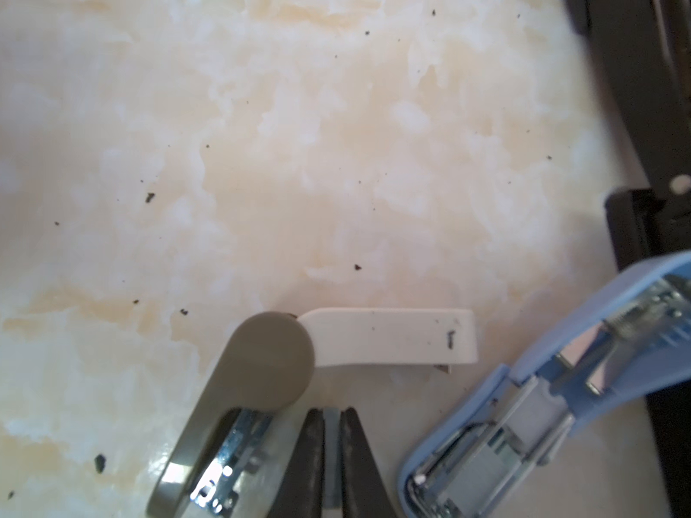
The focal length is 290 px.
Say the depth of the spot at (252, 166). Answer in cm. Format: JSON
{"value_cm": 12.1}
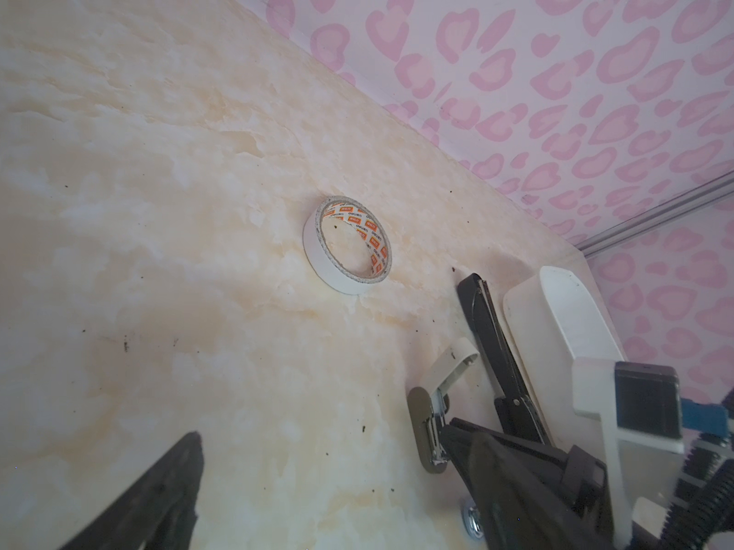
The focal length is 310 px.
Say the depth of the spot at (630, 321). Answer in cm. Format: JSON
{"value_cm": 78.2}
